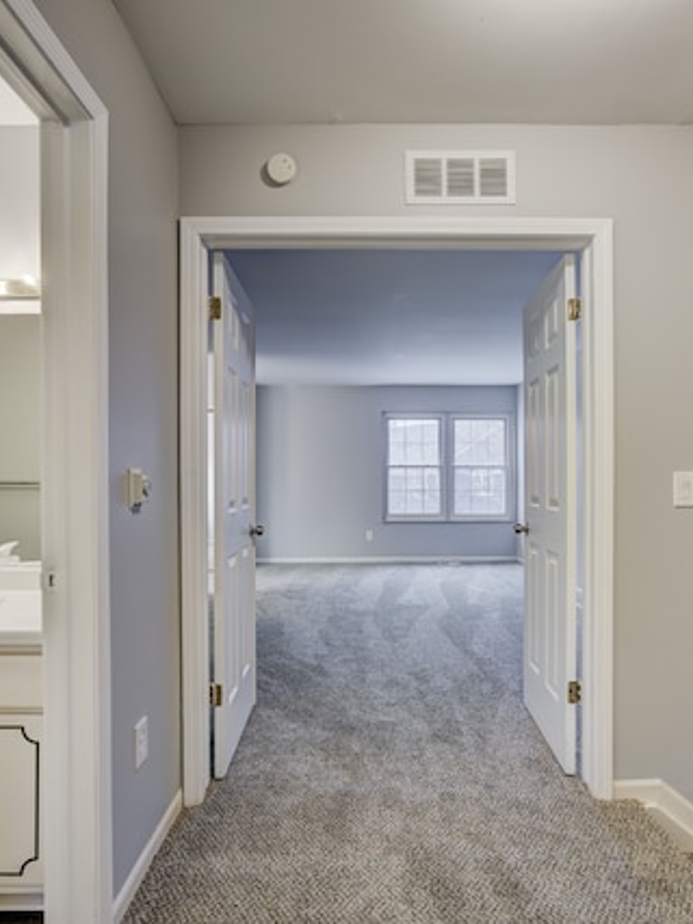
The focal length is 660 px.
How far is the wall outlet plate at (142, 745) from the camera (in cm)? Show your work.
Endpoints: (141, 716), (141, 767)
Real span ≈ 14.5 cm
Span in the image = 767 - 716 = 51 px
Distance = focal length · real span / span in the image = 660 · 14.5 / 51 = 187.6 cm
